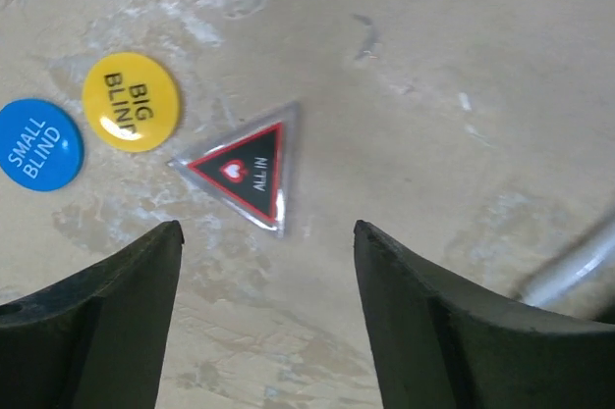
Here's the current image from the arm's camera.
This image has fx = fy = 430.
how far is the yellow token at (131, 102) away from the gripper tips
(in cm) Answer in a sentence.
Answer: The gap between the jaw tips and the yellow token at (131, 102) is about 11.2 cm.
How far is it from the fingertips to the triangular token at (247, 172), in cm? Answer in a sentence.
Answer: Measured at the fingertips, my distance to the triangular token at (247, 172) is 7.1 cm.
